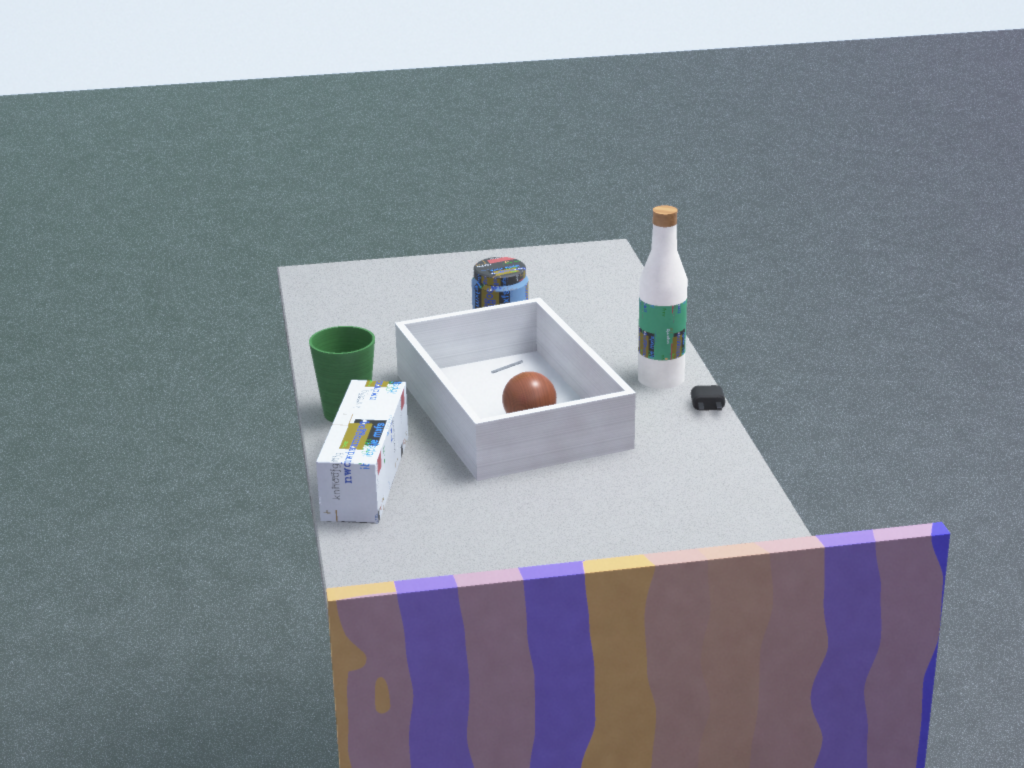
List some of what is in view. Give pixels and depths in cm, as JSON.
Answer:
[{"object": "plug", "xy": [707, 397], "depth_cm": 220.4}, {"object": "box", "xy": [362, 452], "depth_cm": 197.3}]

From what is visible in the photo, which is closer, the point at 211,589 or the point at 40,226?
the point at 211,589

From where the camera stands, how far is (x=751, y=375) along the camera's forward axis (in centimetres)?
432.1

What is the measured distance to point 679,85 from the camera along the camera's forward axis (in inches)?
253.21

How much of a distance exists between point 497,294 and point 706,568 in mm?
874

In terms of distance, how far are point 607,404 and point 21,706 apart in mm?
1572

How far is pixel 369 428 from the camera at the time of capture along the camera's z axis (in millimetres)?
2023

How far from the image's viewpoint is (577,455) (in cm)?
210.2

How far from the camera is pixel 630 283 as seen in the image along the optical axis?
8.440ft

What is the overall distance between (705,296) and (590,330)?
2.359m

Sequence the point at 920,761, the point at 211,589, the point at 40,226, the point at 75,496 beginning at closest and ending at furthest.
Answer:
the point at 920,761 → the point at 211,589 → the point at 75,496 → the point at 40,226

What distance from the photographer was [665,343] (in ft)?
7.354

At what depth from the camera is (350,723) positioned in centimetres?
156.2

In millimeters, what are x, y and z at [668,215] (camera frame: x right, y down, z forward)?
(191, -206, 2181)

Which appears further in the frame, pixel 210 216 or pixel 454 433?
pixel 210 216

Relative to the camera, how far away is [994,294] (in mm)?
4730

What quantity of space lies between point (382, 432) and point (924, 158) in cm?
403.4

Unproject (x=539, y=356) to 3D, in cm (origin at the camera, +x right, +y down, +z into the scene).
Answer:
(3.6, -3.6, 235.3)
